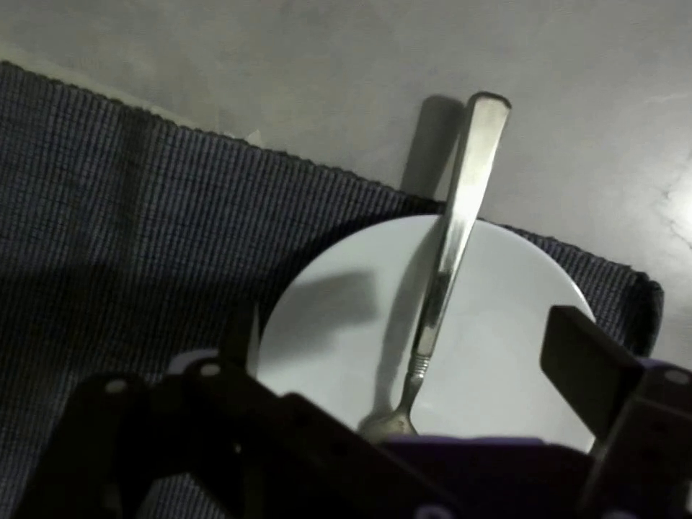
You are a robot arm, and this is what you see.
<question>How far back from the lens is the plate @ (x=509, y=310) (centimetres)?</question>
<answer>21.9 cm.</answer>
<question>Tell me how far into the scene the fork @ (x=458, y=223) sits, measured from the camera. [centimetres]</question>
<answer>21.2 cm.</answer>
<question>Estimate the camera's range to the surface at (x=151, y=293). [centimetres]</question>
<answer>22.1 cm.</answer>
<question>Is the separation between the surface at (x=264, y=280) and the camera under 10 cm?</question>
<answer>Nope.</answer>
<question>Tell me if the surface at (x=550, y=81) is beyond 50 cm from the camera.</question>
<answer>Nope.</answer>
